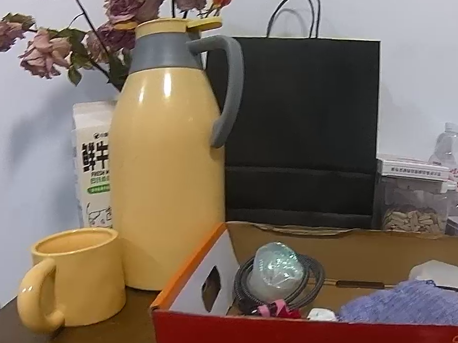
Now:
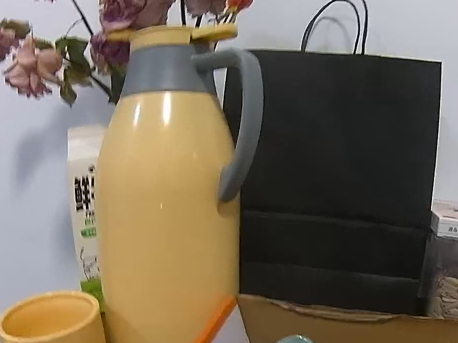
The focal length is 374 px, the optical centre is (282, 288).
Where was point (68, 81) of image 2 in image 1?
[74, 65]
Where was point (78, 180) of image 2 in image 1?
[85, 146]
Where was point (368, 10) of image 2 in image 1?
[320, 3]
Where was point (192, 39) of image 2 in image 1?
[188, 28]
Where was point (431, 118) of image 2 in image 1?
[372, 85]
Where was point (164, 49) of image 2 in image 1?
[164, 36]
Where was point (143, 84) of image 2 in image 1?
[147, 62]
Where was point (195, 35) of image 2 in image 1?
[190, 25]
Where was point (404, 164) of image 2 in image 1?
[352, 122]
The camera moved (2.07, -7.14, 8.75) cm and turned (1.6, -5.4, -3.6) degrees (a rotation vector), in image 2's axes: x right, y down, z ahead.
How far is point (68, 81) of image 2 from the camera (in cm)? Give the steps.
In image 1: (74, 65)
Lens distortion: too large to triangulate
Depth ≈ 33.6 cm
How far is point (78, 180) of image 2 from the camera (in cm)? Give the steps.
In image 1: (85, 146)
Lens distortion: too large to triangulate
Depth ≈ 36.8 cm
